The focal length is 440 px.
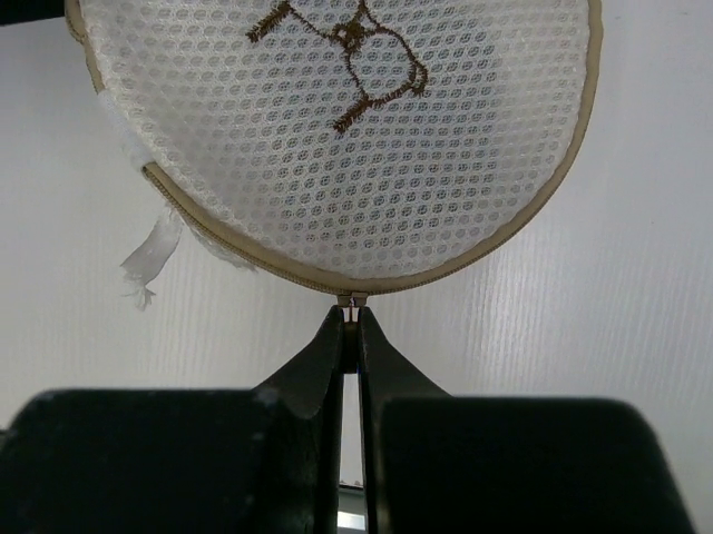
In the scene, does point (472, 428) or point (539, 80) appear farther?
point (539, 80)

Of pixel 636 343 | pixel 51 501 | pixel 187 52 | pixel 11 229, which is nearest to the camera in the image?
pixel 51 501

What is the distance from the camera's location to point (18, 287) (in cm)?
24.4

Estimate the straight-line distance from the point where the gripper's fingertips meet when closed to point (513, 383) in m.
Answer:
0.121

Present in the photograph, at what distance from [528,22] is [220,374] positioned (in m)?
0.214

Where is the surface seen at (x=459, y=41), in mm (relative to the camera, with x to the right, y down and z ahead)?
(31, -69, 132)

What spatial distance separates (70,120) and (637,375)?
32.7 cm

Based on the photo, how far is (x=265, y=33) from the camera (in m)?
0.127

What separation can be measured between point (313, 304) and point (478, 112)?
5.21 inches

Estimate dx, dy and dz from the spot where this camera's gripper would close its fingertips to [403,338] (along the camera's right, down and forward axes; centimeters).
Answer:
(2.7, 2.0, 7.9)

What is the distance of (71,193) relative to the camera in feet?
0.776

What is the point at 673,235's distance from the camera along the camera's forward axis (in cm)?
21.4

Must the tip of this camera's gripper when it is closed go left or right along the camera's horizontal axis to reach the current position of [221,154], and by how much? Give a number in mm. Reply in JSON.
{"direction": "left", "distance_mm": 37}

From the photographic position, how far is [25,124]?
0.771 feet

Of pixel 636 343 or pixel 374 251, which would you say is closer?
pixel 374 251

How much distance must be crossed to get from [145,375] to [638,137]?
0.939 feet

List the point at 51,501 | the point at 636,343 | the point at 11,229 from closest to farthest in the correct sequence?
the point at 51,501 < the point at 636,343 < the point at 11,229

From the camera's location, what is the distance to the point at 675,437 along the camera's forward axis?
0.727ft

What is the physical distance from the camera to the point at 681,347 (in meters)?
0.218

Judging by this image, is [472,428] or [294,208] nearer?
[472,428]

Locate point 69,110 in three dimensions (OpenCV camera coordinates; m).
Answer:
(-0.155, -0.084, 0.232)

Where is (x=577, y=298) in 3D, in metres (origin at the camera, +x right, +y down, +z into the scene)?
(0.111, 0.016, 0.220)

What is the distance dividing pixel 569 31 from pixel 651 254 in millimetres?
129

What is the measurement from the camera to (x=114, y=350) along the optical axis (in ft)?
0.795

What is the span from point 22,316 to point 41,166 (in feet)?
0.281

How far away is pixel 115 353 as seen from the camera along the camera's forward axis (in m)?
0.242

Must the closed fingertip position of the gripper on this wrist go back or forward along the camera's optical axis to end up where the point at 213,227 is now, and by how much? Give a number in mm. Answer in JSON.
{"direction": "back", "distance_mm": 24}
